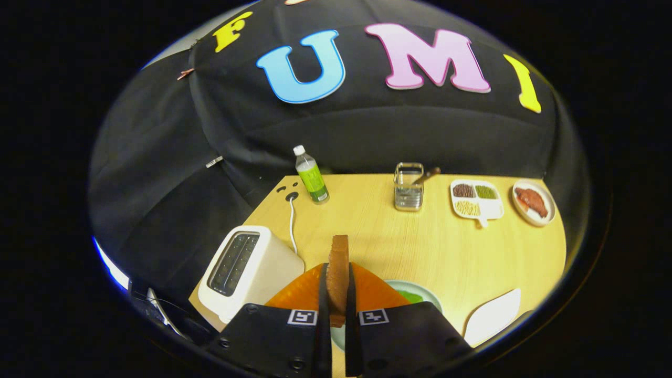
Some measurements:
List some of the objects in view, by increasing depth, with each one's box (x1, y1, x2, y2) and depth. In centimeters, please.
- white toaster: [198, 225, 304, 324]; 20.6 cm
- clear glass container: [393, 162, 424, 212]; 42.4 cm
- green plastic bottle: [293, 145, 329, 203]; 47.4 cm

